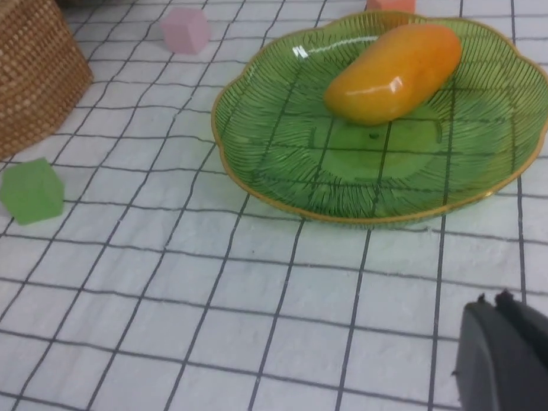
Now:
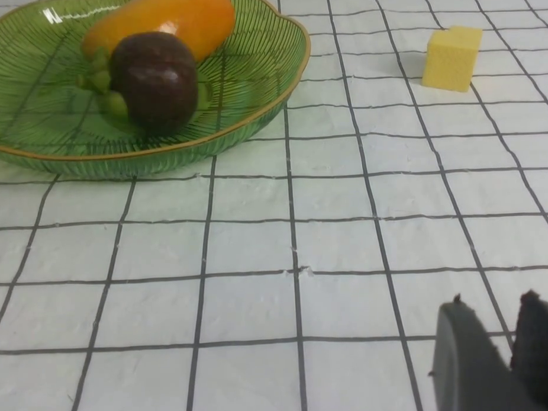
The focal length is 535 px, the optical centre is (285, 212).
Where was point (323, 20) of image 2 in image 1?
out of view
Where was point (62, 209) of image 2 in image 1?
[312, 251]
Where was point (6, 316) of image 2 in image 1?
[273, 345]
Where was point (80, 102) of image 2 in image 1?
[319, 136]
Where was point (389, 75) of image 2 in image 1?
out of view
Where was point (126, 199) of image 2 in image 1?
[364, 247]
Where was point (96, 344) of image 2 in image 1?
[345, 385]
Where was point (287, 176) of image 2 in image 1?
[519, 240]
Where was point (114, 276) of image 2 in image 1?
[357, 322]
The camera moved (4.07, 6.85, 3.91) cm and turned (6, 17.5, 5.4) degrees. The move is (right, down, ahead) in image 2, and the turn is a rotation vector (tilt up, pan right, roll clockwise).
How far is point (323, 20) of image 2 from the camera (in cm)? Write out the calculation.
Same point in image 1: out of view, so can't triangulate
Depth ≈ 48.5 cm
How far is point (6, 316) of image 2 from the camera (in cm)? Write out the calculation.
Same point in image 1: (273, 345)
Lens distortion: small
Corrected for the turn = (273, 345) rotated by (-6, -17.5, -5.4) degrees = (117, 424)
Parallax in x = 117 - 6 = 111 px
Pixels from centre = 117 - 285 = -168 px
Depth = (focal length · move right - pixels from centre · move ahead) / parallax = (535 · 4.07 - (-168) · 3.91) / 111 = (2177.45 - (-656.88)) / 111 = 2834.33 / 111 = 25.5 cm
